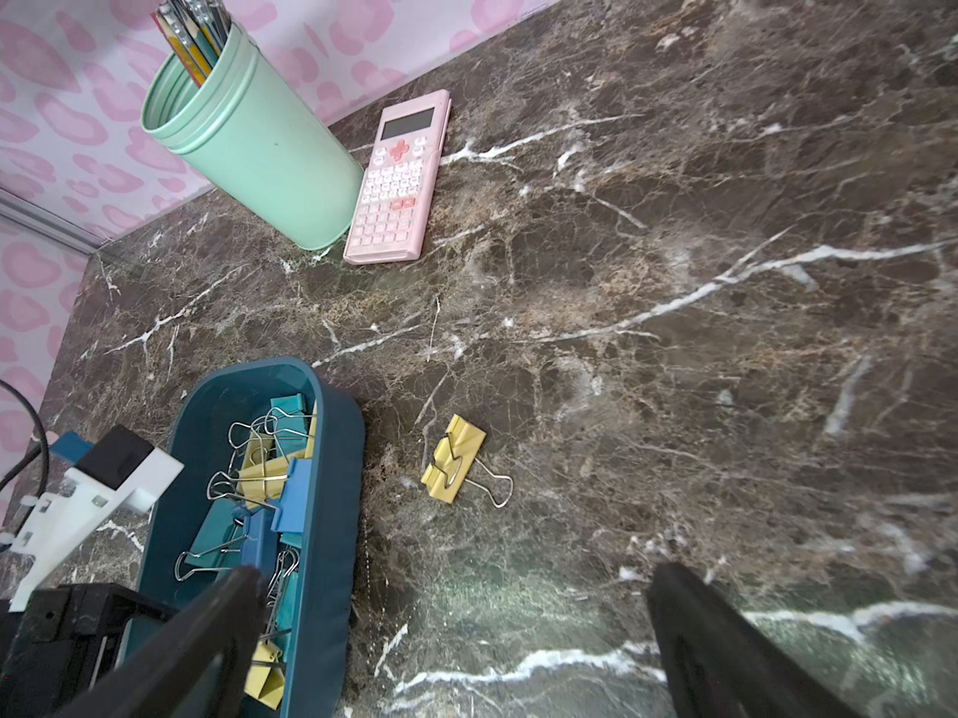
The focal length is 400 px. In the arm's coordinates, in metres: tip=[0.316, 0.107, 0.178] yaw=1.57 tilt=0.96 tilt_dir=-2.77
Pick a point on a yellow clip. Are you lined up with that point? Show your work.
Yellow clip: pixel (457, 450)
Where the gripper would land if lowered vertically: (583, 566)
Offset right in the image ≈ -0.069 m
Offset up in the image ≈ 0.063 m
Image right, in the arm's axes = (cos(yaw), sin(yaw)) = (cos(1.57), sin(1.57)) = (0.001, 1.000)
Image up, in the arm's axes = (-sin(yaw), cos(yaw)) = (-1.000, 0.001)
Move = offset right × image right + offset up × image up = -0.069 × (0.001, 1.000) + 0.063 × (-1.000, 0.001) = (-0.063, -0.069) m
New position = tip + move = (0.316, 0.107) + (-0.063, -0.069) = (0.253, 0.038) m
Length of the move = √((-0.063)² + (-0.069)²) = 0.093 m
Lined up (within 0.02 m)? 0.093 ≥ 0.02, so no
